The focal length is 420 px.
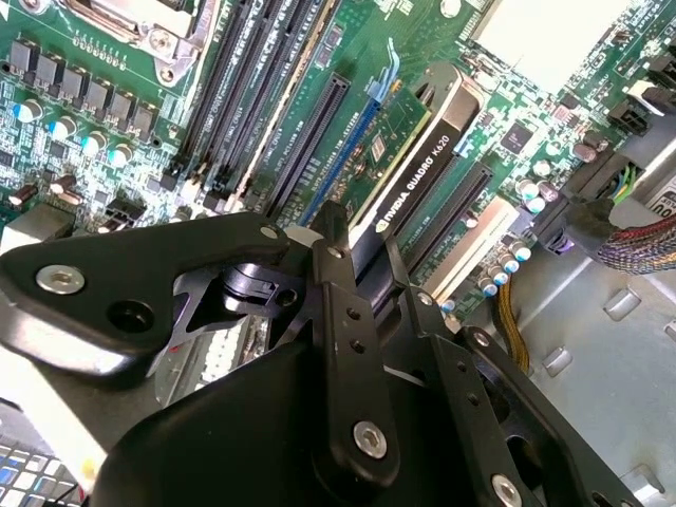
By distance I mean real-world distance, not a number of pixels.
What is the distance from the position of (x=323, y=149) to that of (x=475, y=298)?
124 mm

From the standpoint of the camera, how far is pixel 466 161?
0.668 ft

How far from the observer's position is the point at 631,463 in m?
0.149

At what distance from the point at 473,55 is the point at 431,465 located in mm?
169

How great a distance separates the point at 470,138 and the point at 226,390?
172 mm

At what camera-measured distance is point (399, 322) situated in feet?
0.382

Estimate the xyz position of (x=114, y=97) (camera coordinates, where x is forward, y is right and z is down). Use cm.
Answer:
(18.2, -9.8, -6.8)

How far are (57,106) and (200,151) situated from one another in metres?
0.065

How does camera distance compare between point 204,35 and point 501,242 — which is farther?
point 501,242

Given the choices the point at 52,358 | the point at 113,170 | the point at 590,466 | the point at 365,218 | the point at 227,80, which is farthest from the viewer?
the point at 113,170

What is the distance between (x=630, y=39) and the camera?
17.8 centimetres

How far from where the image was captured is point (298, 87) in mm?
185

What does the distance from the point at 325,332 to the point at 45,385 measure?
0.150 feet

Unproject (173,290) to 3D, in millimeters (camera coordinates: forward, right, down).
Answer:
(83, -33, 8)

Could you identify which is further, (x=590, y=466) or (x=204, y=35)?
(x=204, y=35)

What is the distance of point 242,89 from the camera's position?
183 mm

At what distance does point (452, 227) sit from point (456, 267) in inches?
0.83

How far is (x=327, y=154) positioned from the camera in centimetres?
20.0

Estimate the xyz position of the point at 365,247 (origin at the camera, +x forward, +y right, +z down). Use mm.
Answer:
(153, 11, -2)

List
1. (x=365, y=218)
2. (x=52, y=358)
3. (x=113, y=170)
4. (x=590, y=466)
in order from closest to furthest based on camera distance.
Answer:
(x=52, y=358) → (x=590, y=466) → (x=365, y=218) → (x=113, y=170)

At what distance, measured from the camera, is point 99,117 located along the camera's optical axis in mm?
188

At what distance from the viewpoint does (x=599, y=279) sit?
7.55 inches

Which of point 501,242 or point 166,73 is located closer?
point 166,73
